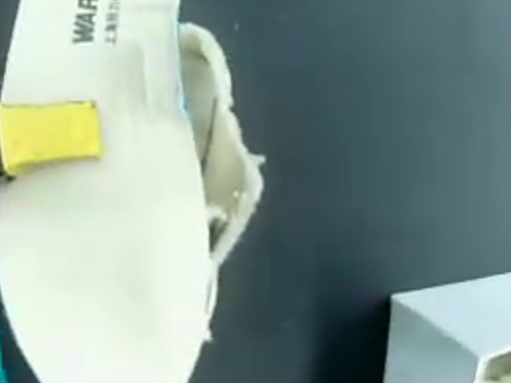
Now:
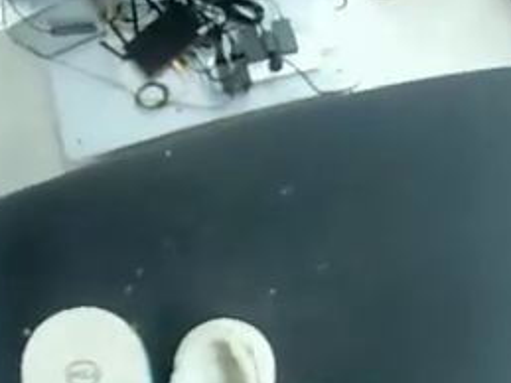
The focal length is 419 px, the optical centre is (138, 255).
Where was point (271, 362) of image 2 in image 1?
[229, 88]
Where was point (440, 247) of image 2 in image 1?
[387, 35]
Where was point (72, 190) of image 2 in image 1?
out of view
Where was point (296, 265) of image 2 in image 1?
[259, 11]
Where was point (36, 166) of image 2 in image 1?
out of view
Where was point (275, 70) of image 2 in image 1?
out of view
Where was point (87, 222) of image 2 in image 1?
out of view
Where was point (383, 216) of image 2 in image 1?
out of view
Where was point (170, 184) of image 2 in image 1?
out of view
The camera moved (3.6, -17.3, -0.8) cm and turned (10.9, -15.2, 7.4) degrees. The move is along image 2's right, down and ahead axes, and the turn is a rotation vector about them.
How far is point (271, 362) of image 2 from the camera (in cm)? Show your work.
In image 1: (229, 88)
Lens distortion: too large to triangulate
Depth ≈ 31.1 cm
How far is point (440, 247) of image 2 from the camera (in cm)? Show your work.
In image 1: (387, 35)
Lens distortion: too large to triangulate
Depth ≈ 26.8 cm
